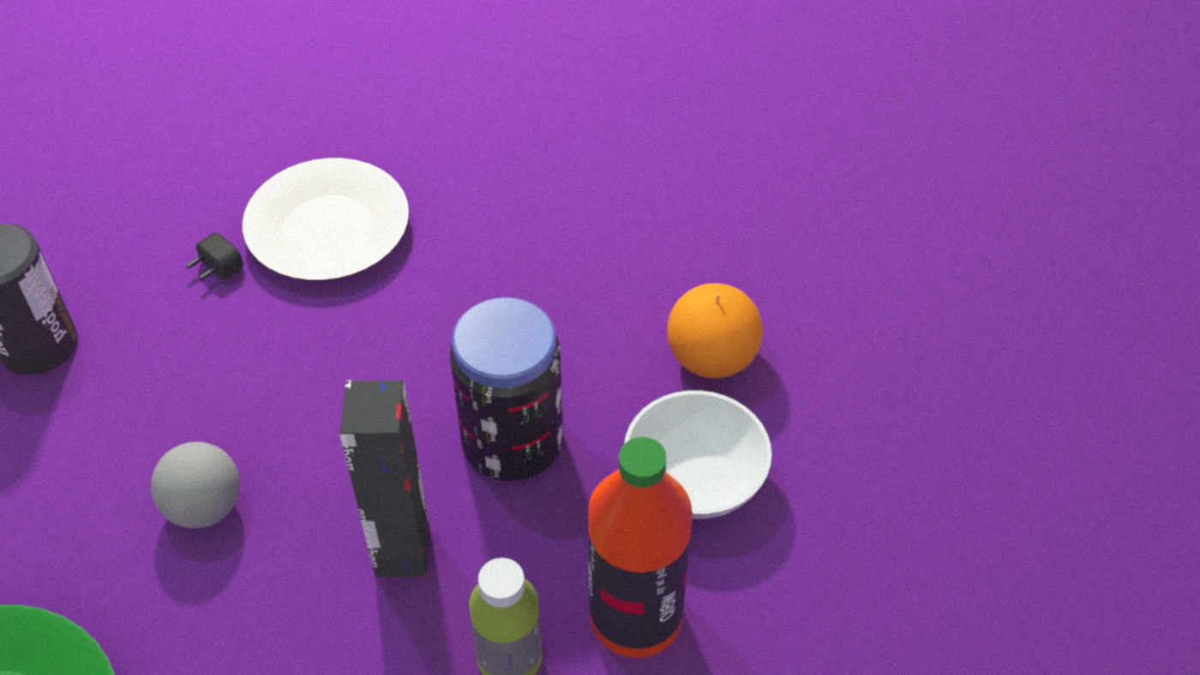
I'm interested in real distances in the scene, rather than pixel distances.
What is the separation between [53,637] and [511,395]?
0.37m

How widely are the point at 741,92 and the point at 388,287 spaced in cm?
40.9

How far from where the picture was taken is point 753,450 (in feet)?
3.77

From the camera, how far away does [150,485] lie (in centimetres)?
115.6

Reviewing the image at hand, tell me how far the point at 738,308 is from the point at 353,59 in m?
0.53

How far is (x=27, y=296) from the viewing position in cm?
115.4

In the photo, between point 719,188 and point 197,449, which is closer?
point 197,449

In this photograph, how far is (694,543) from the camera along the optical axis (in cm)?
112.4

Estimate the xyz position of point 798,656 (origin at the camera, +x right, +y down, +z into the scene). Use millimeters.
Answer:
(144, 233, 1066)

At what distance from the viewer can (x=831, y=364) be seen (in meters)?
1.23

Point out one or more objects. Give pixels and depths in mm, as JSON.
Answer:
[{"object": "charger", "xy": [218, 257], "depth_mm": 1269}, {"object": "bowl", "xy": [708, 448], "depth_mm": 1173}]

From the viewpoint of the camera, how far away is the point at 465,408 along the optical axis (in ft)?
3.60

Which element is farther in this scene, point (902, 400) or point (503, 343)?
point (902, 400)

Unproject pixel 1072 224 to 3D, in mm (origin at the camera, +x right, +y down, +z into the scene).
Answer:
(429, -102, 1328)

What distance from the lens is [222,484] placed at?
1097mm

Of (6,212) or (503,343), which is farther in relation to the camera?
(6,212)

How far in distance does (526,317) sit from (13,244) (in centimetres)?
41.6

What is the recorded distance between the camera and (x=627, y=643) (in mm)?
1048
